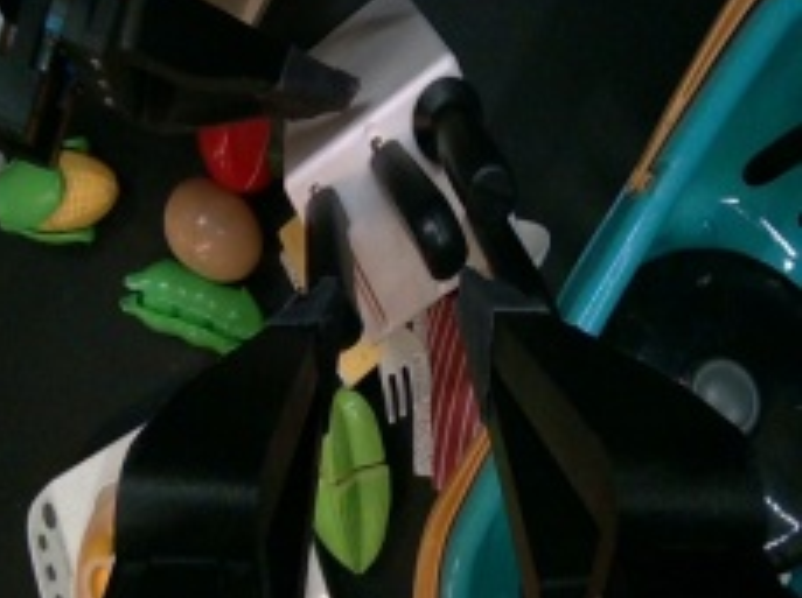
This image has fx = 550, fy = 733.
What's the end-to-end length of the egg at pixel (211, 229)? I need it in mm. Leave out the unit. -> 52
